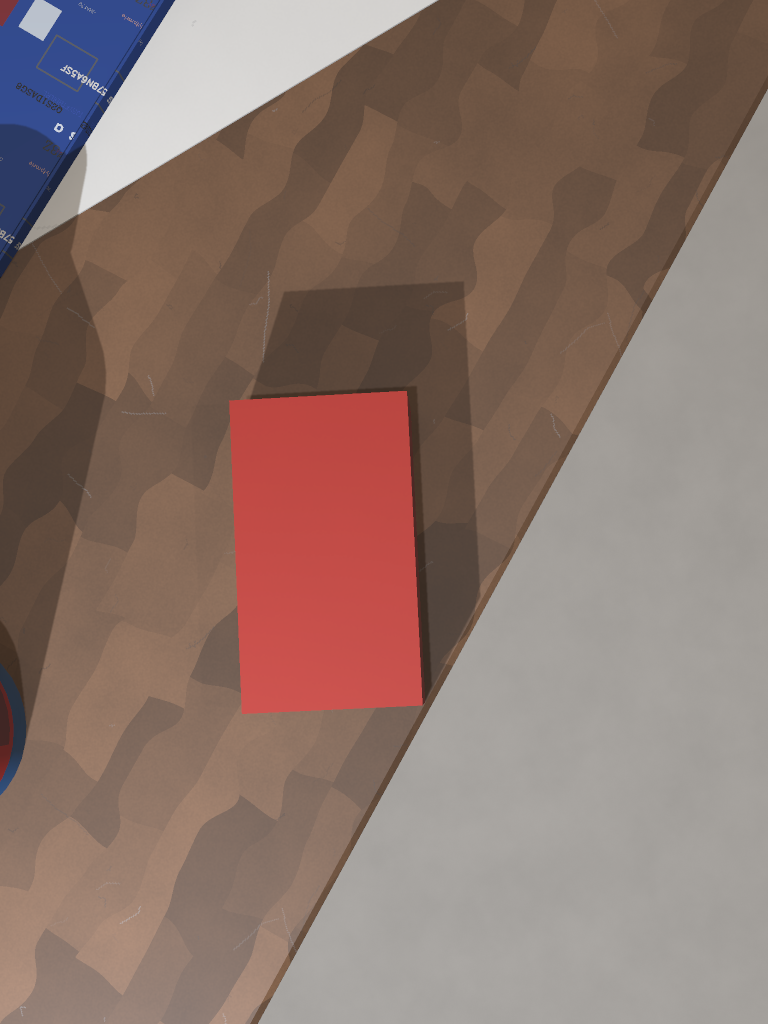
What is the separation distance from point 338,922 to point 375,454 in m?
1.001

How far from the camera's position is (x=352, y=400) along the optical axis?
1.599ft

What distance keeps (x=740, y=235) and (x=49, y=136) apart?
102.5 cm

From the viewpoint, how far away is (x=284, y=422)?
488mm

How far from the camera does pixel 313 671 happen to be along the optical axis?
1.578 feet

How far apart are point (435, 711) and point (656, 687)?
0.190 metres

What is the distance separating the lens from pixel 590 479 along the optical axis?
56.64 inches

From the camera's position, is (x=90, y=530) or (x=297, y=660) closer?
(x=297, y=660)

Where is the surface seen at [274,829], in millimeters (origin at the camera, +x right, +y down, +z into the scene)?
(-34, 98, 511)

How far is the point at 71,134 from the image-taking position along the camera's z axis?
52.2 centimetres

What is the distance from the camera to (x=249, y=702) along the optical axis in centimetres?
48.1

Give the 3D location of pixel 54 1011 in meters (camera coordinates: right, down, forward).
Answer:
(-0.101, 0.153, 0.510)

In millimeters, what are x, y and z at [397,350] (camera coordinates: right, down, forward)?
(4, -51, 522)

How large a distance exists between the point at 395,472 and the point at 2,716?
13.7cm

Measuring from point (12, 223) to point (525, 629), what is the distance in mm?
960

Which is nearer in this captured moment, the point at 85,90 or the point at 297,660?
the point at 297,660

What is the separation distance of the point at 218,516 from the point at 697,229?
1.019 m

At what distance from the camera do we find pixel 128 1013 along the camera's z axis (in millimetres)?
509

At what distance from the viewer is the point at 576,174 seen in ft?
1.721

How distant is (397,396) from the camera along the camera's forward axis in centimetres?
48.7
